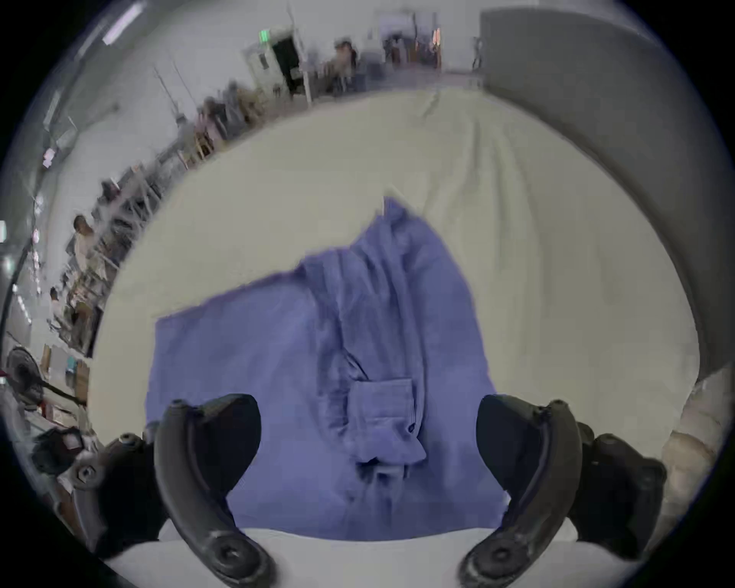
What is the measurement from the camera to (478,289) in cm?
23.3

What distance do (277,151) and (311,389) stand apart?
2.453ft

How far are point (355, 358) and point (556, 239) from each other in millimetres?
331

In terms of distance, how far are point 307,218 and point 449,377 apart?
332 mm

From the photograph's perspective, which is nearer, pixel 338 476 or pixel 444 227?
pixel 338 476

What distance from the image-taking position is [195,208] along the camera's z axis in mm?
575

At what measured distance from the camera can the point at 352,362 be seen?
0.23 metres

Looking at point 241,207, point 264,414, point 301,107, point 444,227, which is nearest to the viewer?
point 264,414

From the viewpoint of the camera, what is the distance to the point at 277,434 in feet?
0.67

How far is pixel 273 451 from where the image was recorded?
0.631ft

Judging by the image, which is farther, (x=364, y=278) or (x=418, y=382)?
(x=364, y=278)

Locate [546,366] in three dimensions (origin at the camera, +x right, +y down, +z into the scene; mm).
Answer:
(192, 77, 173)

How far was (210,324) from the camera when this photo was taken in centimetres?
30.1

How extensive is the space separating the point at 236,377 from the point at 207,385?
66 mm

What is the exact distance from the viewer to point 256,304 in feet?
0.97

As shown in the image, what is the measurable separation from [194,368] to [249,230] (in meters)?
0.28

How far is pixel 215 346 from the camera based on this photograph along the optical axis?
0.28 metres

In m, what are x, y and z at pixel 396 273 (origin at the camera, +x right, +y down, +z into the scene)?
(0.033, -0.024, 0.246)

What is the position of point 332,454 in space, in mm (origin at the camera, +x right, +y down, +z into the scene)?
(-36, 165, 182)

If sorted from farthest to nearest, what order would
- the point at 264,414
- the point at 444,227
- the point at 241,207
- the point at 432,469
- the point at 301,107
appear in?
the point at 301,107 → the point at 241,207 → the point at 444,227 → the point at 264,414 → the point at 432,469

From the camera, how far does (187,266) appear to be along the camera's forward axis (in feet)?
1.32

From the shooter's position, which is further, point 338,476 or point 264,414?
point 264,414

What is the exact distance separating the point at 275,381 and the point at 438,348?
19.1 cm
